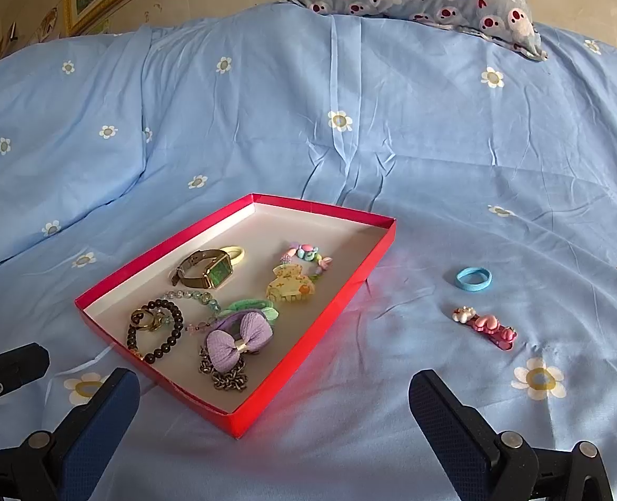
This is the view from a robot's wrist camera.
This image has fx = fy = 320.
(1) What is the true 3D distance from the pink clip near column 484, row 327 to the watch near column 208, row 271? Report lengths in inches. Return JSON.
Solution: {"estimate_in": 9.7}
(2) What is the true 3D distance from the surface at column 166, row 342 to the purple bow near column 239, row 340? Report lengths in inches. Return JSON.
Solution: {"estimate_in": 2.6}
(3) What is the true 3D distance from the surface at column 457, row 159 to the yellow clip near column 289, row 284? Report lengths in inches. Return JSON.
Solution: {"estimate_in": 16.1}
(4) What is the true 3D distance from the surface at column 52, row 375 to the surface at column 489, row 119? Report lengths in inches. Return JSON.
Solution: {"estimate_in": 27.9}
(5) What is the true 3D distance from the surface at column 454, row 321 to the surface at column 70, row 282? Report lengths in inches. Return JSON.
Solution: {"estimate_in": 18.6}
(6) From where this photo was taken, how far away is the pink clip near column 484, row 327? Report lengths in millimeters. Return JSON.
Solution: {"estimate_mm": 222}
